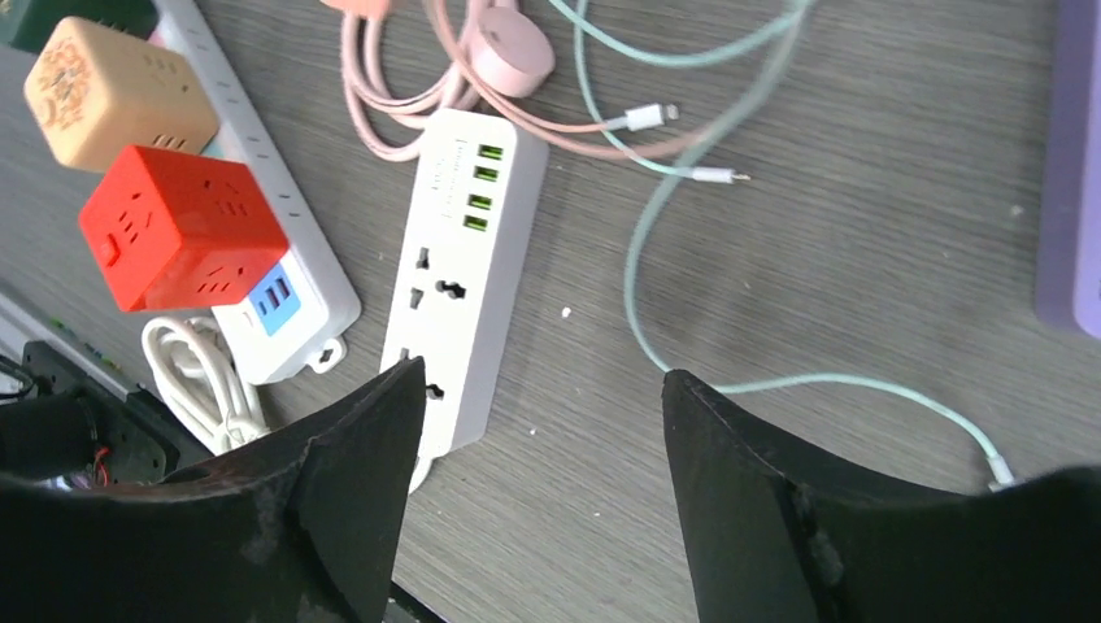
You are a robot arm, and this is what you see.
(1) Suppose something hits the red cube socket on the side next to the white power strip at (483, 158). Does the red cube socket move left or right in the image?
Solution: Left.
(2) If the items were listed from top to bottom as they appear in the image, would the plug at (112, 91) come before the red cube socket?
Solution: Yes.
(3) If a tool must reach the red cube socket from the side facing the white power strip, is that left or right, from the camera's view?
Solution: Right.
